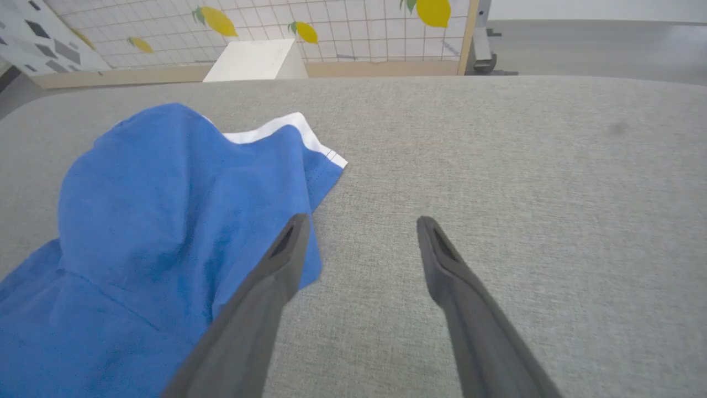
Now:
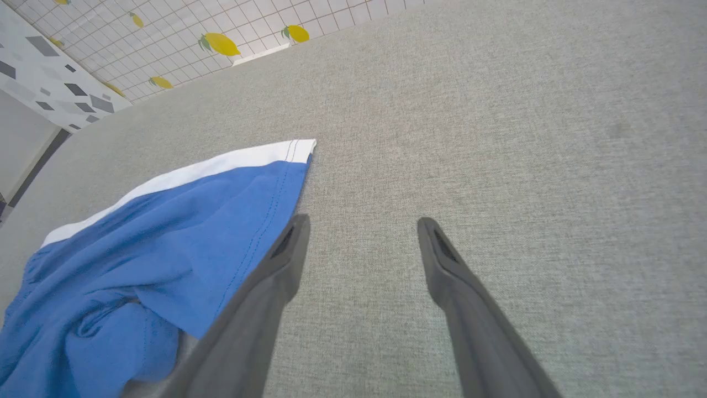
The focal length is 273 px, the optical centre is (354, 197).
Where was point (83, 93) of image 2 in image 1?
[46, 35]
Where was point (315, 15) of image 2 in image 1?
[328, 18]
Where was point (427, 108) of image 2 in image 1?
[463, 250]
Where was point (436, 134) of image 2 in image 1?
hidden
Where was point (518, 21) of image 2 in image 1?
[568, 156]
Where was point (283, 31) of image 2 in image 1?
[290, 25]
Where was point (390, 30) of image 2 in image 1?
[426, 112]
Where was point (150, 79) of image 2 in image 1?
[128, 39]
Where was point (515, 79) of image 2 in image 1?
[561, 242]
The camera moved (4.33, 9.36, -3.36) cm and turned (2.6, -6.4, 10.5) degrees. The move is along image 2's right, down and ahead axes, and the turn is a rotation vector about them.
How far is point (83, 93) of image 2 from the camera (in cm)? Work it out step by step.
Match in image 1: (46, 35)
Lens distortion: too large to triangulate
Depth ≈ 105.6 cm
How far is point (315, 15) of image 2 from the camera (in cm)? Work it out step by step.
Match in image 1: (328, 18)
Lens distortion: small
Corrected for the turn = (328, 18) rotated by (-2.6, 6.4, -10.5) degrees = (329, 42)
Shift in y = 42 - 15 = 27 px
Pixels from centre = 42 - 197 = -155 px
Depth = (focal length × move down - pixels from centre × move ahead) / shift = (273 × 9.36 - (-155) × (-3.36)) / 27 = (2555.28 - 520.8) / 27 = 2034.48 / 27 = 75.4 cm
